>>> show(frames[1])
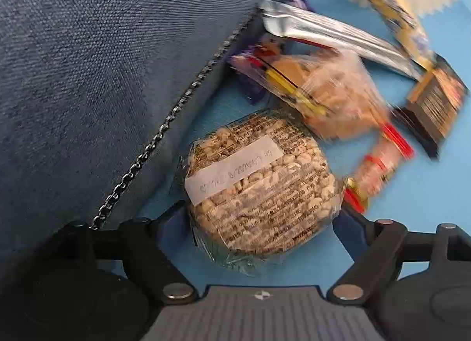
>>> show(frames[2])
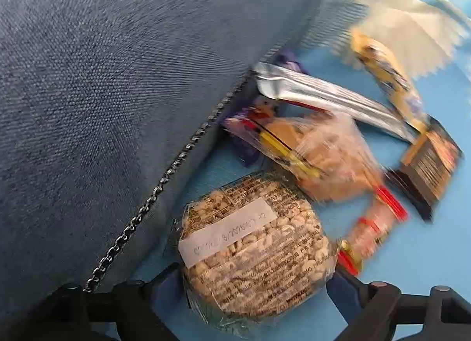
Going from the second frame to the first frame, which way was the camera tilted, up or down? Down
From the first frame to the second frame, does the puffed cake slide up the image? No
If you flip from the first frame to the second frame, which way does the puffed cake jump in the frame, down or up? Down
